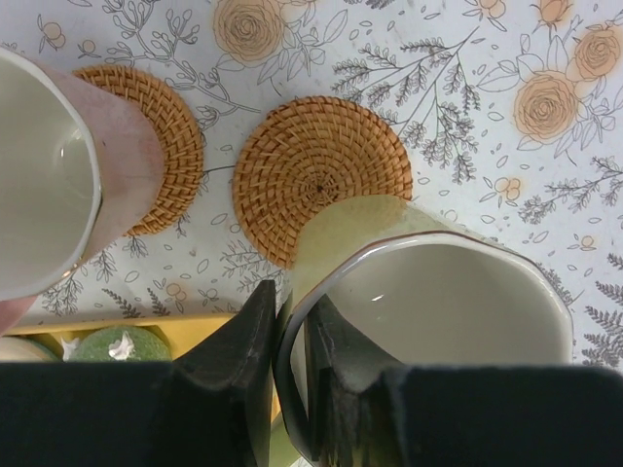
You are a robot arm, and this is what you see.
In this image, the depth of the spot at (598,35) is roughly 25 cm.
The distance between the lens and the spot at (616,123) is 26 cm.
The distance from the camera to the spot at (388,128) is 25 cm.
